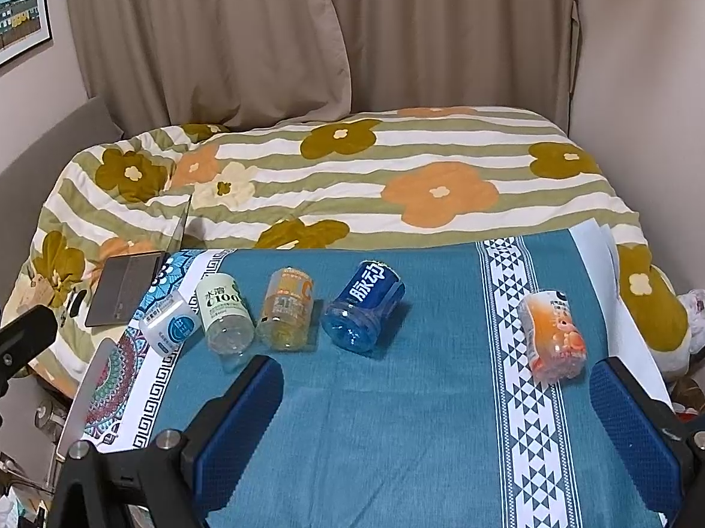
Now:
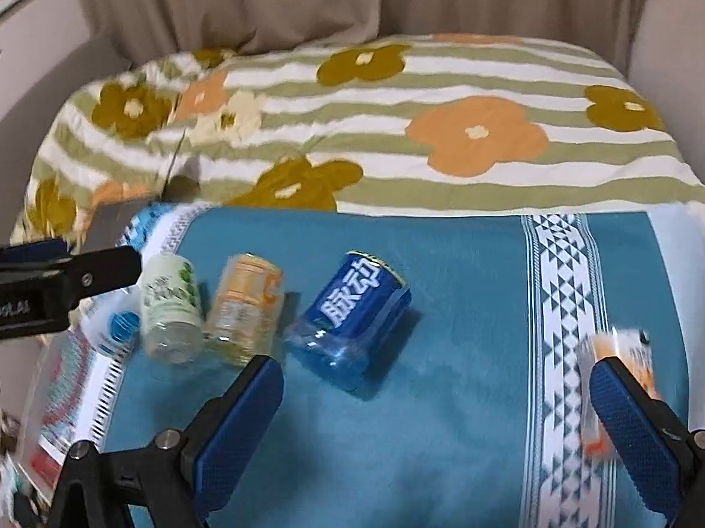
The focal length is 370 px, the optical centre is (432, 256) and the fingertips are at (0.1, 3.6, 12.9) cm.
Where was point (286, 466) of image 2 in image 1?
[322, 415]
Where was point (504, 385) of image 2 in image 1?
[472, 341]
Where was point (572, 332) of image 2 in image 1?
[516, 307]
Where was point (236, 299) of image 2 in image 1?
[285, 294]
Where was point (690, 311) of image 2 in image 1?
[602, 286]
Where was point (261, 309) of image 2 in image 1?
[302, 303]
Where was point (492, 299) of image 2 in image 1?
[459, 292]
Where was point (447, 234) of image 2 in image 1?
[422, 256]
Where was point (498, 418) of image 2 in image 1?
[470, 362]
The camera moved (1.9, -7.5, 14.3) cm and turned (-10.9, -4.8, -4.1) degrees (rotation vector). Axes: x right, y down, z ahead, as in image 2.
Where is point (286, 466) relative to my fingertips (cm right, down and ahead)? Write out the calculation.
Same point in image 1: (322, 415)
Lens distortion: too large to triangulate
Depth by eye ≈ 22.9 cm
Right of the camera ≈ -11.0 cm
Down from the camera ≈ 15.8 cm
From the fingertips = (right, down, depth) − fingertips = (-11.0, 15.8, 22.9) − (0.1, 3.6, 12.9) = (-11.1, 12.2, 10.0) cm
Between the fingers? no
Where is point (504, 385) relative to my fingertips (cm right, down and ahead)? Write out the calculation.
Same point in image 1: (472, 341)
Lens distortion: small
Corrected for the turn = (472, 341) rotated by (10.9, 4.8, 4.1) degrees = (499, 273)
Parallax in y = 273 − 385 = -112 px
Pixels from centre = 273 − 256 = 17 px
Depth = (focal length × move down − pixels from centre × move ahead) / parallax = (370 × (-7.5) − 17 × 14.3) / (-112) = (-2775 − 243.1) / (-112) = -3018.1 / (-112) = 26.9 cm
Right of the camera ≈ 5.6 cm
Down from the camera ≈ 10.0 cm
From the fingertips = (right, down, depth) − fingertips = (5.6, 10.0, 26.9) − (0.1, 3.6, 12.9) = (5.5, 6.4, 14.0) cm
Between the fingers? no
